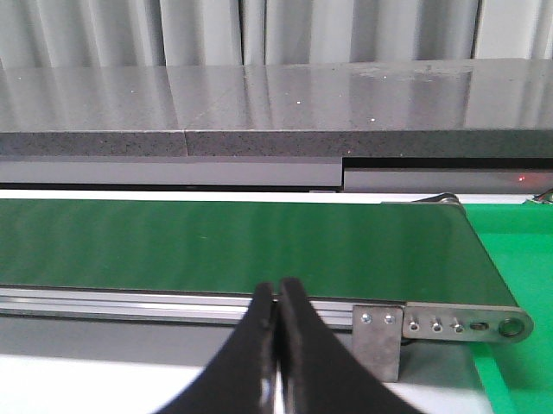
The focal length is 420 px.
Please compare the spot at pixel 250,140 and the spot at pixel 368,310 and say which is nearer to the camera. The spot at pixel 368,310.
Which lies at a shorter distance from the camera: the spot at pixel 19,219 or the spot at pixel 476,361? The spot at pixel 476,361.
Now determine: the spot at pixel 133,149 or the spot at pixel 244,23, which is farther from the camera? The spot at pixel 244,23.
What's the as-the-crow-flies distance from the spot at pixel 139,340 to the spot at pixel 133,149, in inches? Around 13.1 inches.
